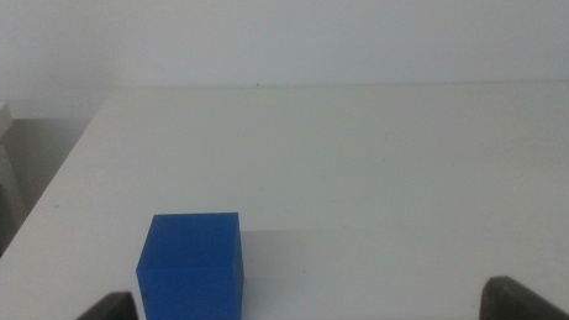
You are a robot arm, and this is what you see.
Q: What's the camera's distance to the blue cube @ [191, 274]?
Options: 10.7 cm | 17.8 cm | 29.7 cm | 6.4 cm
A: 29.7 cm
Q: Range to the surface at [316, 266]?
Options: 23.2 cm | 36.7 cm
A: 36.7 cm
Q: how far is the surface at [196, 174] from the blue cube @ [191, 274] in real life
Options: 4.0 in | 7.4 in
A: 7.4 in
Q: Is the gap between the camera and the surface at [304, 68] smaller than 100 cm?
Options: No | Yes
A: Yes
